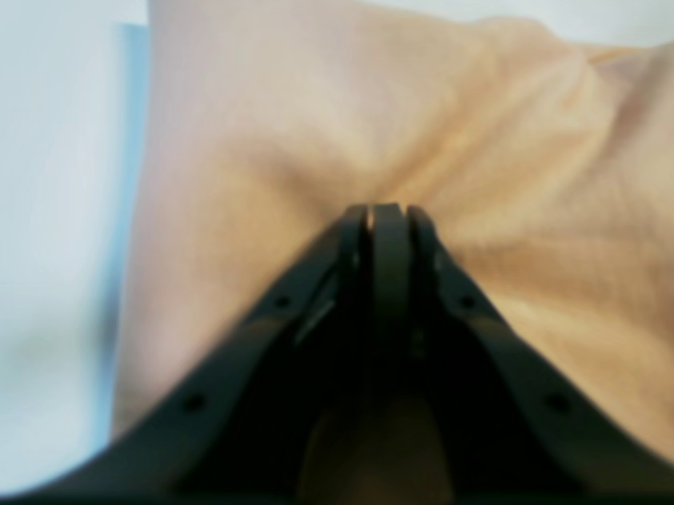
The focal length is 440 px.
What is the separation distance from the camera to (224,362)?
2.81 inches

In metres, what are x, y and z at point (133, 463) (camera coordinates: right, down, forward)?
(-0.025, 0.026, 0.055)

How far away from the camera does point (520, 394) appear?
0.205ft

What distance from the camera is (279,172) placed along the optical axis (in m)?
0.13

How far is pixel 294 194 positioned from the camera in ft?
0.41

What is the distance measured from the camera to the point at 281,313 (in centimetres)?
8.2

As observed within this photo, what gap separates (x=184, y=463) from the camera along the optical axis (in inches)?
2.16

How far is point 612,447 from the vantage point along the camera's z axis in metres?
0.05

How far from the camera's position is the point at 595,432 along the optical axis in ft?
0.18

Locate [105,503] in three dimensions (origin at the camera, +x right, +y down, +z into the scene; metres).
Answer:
(-0.022, 0.024, 0.043)

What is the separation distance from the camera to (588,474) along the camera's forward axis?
4.9 centimetres
